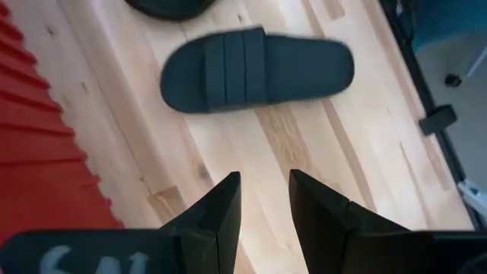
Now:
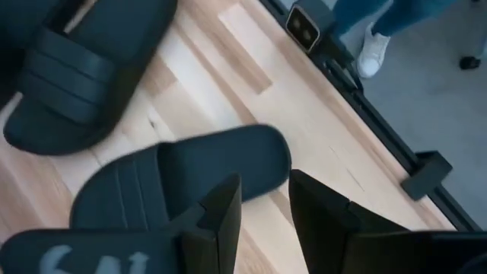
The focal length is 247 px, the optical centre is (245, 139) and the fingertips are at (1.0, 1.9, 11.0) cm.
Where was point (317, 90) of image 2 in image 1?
[378, 33]
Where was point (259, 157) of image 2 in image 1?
[329, 68]
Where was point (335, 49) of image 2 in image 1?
out of view
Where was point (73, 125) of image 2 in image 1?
out of view
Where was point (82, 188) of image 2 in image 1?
[171, 55]
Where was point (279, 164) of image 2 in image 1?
[342, 79]
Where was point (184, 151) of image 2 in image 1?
[275, 46]
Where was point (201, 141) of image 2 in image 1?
[289, 42]
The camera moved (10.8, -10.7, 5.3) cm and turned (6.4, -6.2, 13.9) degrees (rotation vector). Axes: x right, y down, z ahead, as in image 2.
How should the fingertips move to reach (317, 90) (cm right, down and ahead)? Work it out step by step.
Match in image 1: (378, 33)
Lens distortion: small
Without the rotation = (378, 33) rotated by (-6.4, 6.2, -13.9) degrees = (380, 27)
Shift in x = 380 - 317 = 63 px
Pixels from centre = 380 - 245 = 135 px
Depth = (focal length × move right - pixels from centre × move ahead) / shift = (247 × 10.8 - 135 × 5.3) / 63 = (2667.6 - 715.5) / 63 = 1952.1 / 63 = 31.0 cm
Right of the camera = (x - centre x) × depth / focal length = (317 - 245) × 31.0 / 247 = 9.0 cm
Down from the camera = (y - centre y) × depth / focal length = (90 - 139) × 31.0 / 247 = -6.1 cm
From the fingertips = (right, down, depth) - fingertips = (9.0, -6.1, 31.0) - (1.0, 1.9, 11.0) = (8.0, -8.0, 20.0) cm
Between the fingers? no
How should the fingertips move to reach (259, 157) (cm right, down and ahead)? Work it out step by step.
Match in image 1: (329, 68)
Lens distortion: small
Without the rotation = (329, 68) rotated by (-6.4, 6.2, -13.9) degrees = (340, 73)
Shift in y = 73 - 157 = -84 px
Pixels from centre = 73 - 139 = -66 px
Depth = (focal length × move down - pixels from centre × move ahead) / shift = (247 × (-10.7) - (-66) × 5.3) / (-84) = (-2642.9 - (-349.8)) / (-84) = -2293.1 / (-84) = 27.3 cm
Right of the camera = (x - centre x) × depth / focal length = (259 - 245) × 27.3 / 247 = 1.5 cm
Down from the camera = (y - centre y) × depth / focal length = (157 - 139) × 27.3 / 247 = 2.0 cm
From the fingertips = (right, down, depth) - fingertips = (1.5, 2.0, 27.3) - (1.0, 1.9, 11.0) = (0.5, 0.1, 16.3) cm
Between the fingers? no
